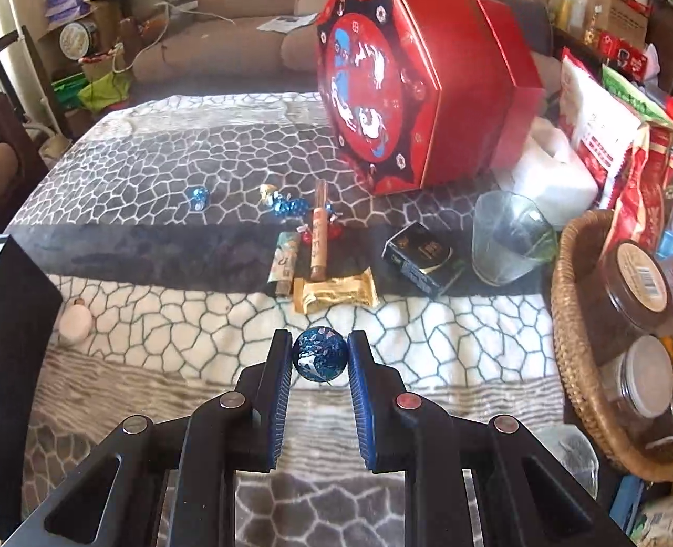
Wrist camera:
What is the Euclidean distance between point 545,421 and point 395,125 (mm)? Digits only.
321
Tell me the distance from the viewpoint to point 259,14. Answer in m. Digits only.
1.099
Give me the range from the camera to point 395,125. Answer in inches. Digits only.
11.2
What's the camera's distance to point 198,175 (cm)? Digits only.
42.1
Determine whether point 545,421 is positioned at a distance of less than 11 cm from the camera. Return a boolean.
False
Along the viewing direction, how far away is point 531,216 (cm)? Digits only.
30.7
